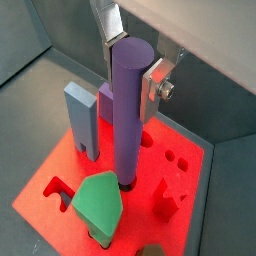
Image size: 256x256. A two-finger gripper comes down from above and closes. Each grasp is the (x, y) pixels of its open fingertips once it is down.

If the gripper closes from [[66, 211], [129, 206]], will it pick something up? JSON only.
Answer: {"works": true}

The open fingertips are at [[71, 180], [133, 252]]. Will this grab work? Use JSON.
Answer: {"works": true}

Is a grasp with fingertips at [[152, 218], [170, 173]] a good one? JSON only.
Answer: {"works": true}

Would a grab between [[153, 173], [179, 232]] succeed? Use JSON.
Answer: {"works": true}

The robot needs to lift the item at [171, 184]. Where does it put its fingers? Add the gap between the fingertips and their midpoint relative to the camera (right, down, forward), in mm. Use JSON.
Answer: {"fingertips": [[152, 178], [182, 218]], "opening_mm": 56, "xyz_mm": [60, 75, 224]}

